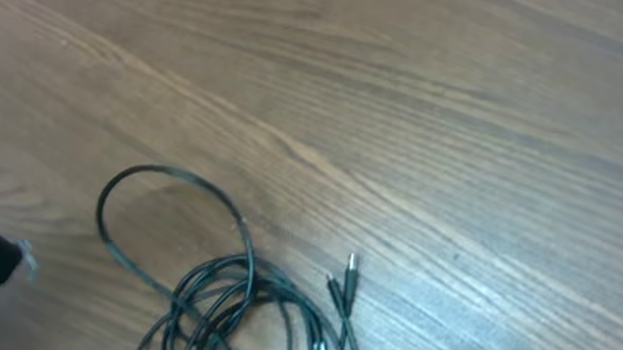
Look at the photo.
<question>Find the distance between the spot at pixel (117, 254) and the camera.</question>
<answer>48.0 cm</answer>
<question>Is the spot at pixel (540, 154) out past 20 cm from the camera? (Y/N)</question>
<answer>Y</answer>
<question>Check whether the distance from the camera to the spot at pixel (79, 260) is below 30 cm. (Y/N)</question>
<answer>N</answer>
<question>distance from the spot at pixel (452, 79) to the spot at pixel (244, 275)?</question>
<answer>25.1 cm</answer>
<question>Tell me the distance between the camera and the spot at pixel (299, 79).</question>
<answer>50.9 cm</answer>
<question>How far does the spot at pixel (455, 67) lie from the point of view of this shot?</question>
<answer>48.7 cm</answer>
<question>How far are the spot at pixel (455, 67) and the spot at pixel (117, 254) from each other?</question>
<answer>34.4 cm</answer>
